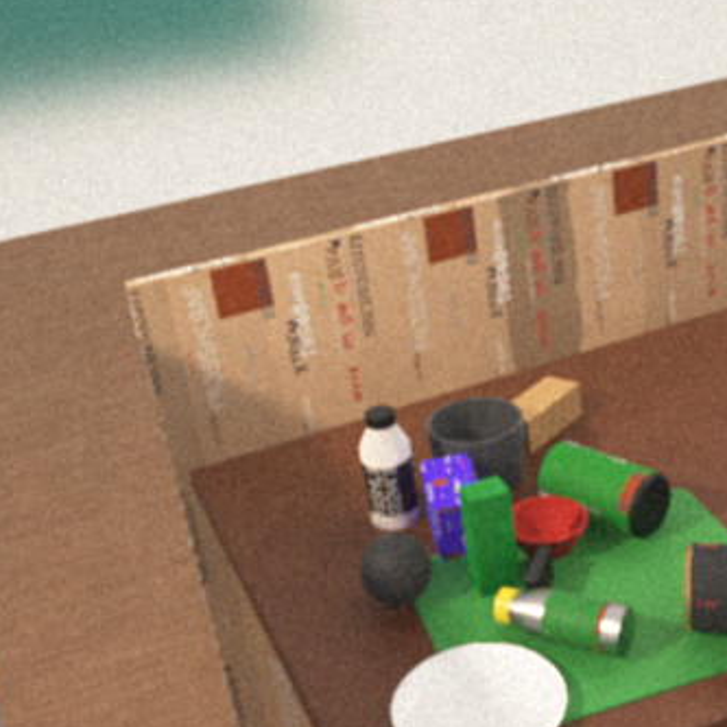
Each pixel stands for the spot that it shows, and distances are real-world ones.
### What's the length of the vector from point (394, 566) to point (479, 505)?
About 9.4 centimetres.

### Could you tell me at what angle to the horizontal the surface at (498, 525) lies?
About 90 degrees.

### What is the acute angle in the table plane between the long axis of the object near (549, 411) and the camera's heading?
About 46 degrees.

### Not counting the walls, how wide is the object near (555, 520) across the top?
About 7.4 centimetres.

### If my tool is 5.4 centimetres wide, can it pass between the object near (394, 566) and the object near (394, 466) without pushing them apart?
Yes.

